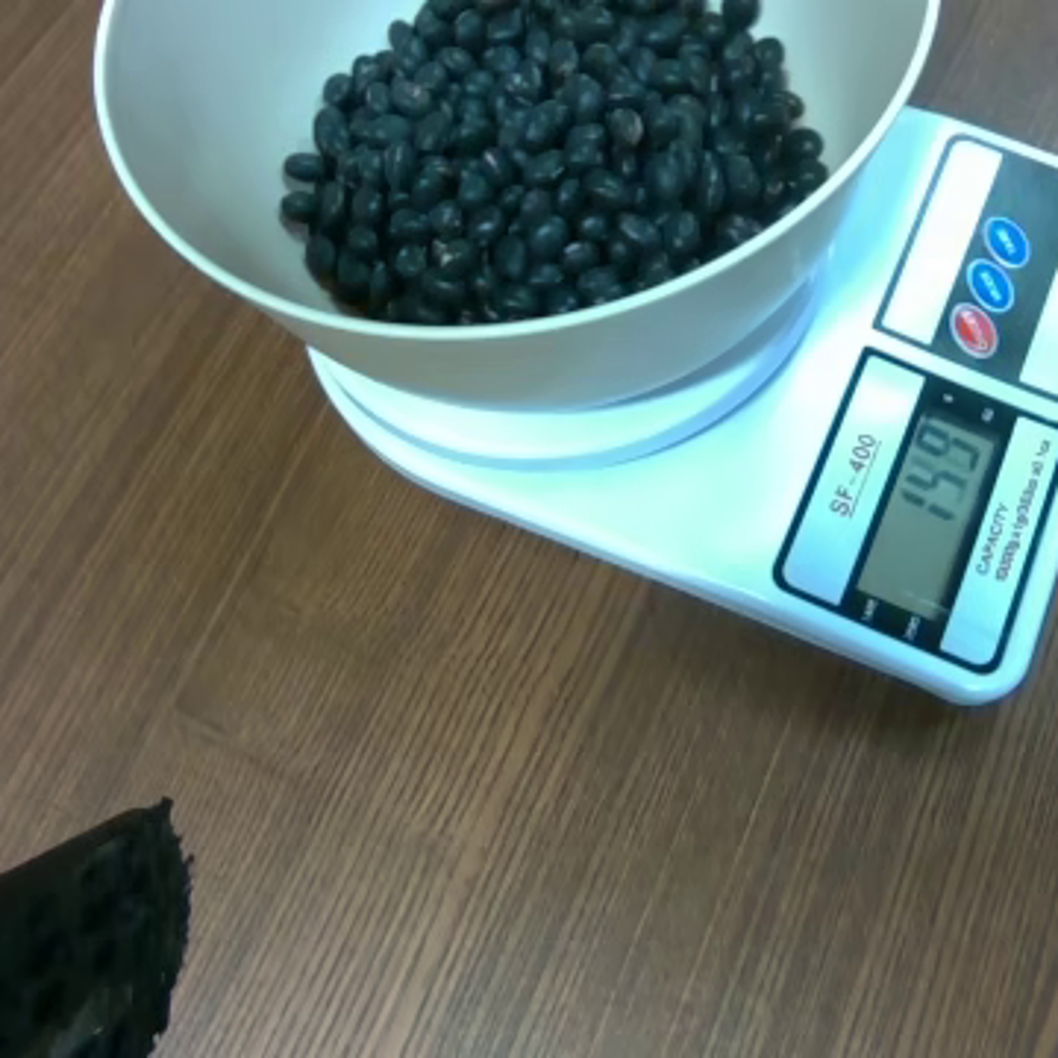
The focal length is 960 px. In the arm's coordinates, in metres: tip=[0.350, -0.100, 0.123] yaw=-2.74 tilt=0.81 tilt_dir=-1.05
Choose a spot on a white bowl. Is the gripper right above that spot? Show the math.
White bowl: pixel (216, 69)
Going straight down, the gripper lands at: (720, 874)
Error right in the picture ≈ -0.107 m
Error up in the picture ≈ 0.172 m
Picture right, in the arm's axes = (cos(yaw), sin(yaw)) = (cos(-2.74), sin(-2.74)) = (-0.920, -0.391)
Picture up, in the arm's axes = (-sin(yaw), cos(yaw)) = (0.391, -0.920)
Move = error right × picture right + error up × picture up = -0.107 × (-0.920, -0.391) + 0.172 × (0.391, -0.920) = (0.166, -0.116) m
New position = tip + move = (0.350, -0.100) + (0.166, -0.116) = (0.516, -0.216) m
Distance to move = √(0.166² + (-0.116)²) = 0.203 m
Lined up (within 0.02 m)? 0.203 ≥ 0.02, so no
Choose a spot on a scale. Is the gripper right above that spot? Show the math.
Scale: pixel (836, 486)
Going straight down, the gripper lands at: (720, 874)
Error right in the picture ≈ 0.030 m
Error up in the picture ≈ 0.088 m
Picture right, in the arm's axes = (cos(yaw), sin(yaw)) = (cos(-2.74), sin(-2.74)) = (-0.920, -0.391)
Picture up, in the arm's axes = (-sin(yaw), cos(yaw)) = (0.391, -0.920)
Move = error right × picture right + error up × picture up = 0.030 × (-0.920, -0.391) + 0.088 × (0.391, -0.920) = (0.007, -0.093) m
New position = tip + move = (0.350, -0.100) + (0.007, -0.093) = (0.357, -0.193) m
Distance to move = √(0.007² + (-0.093)²) = 0.093 m
Lined up (within 0.02 m)? 0.093 ≥ 0.02, so no
